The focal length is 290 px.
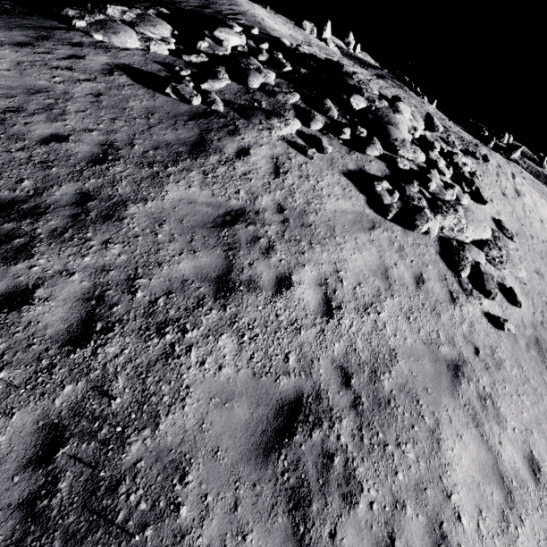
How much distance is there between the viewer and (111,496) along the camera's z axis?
3010 millimetres

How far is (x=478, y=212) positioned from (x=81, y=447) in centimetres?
1375

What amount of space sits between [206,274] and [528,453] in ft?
23.3

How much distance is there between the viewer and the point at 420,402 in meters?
5.26

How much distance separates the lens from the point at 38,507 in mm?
2802

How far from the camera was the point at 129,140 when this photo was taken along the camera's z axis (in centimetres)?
678

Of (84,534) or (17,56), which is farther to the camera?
(17,56)

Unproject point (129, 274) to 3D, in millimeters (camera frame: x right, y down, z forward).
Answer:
(-2372, 20, 4673)

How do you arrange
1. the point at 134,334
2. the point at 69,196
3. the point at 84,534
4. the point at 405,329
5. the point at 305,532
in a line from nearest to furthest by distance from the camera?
1. the point at 84,534
2. the point at 305,532
3. the point at 134,334
4. the point at 69,196
5. the point at 405,329

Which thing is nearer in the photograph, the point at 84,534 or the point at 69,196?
the point at 84,534

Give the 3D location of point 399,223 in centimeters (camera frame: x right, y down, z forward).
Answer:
(383, -155, 876)

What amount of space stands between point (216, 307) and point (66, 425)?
241cm

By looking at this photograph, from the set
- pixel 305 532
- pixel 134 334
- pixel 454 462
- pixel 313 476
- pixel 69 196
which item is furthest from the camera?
pixel 69 196

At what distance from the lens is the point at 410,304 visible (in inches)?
274

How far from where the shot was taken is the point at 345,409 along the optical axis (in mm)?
4606

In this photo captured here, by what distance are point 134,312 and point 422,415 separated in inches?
202

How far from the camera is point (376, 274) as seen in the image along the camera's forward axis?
703 cm

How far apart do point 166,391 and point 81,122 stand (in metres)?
6.68

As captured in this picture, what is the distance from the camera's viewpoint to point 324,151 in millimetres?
9033

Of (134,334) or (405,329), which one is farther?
(405,329)

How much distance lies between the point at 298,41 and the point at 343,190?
66.7ft

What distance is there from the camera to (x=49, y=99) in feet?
22.3

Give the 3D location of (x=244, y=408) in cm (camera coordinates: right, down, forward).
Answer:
(-41, 190, 404)
